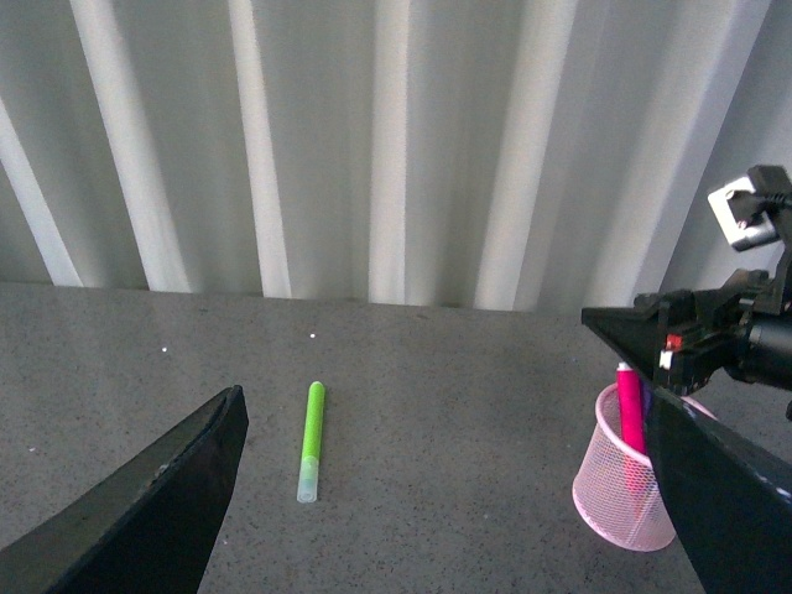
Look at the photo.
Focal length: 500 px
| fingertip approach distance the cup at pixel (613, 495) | 16.6 cm. |
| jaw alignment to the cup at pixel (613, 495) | 15.2 cm right and 23.5 cm down. |
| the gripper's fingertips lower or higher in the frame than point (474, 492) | Higher. |
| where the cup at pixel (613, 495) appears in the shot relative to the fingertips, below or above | Below. |
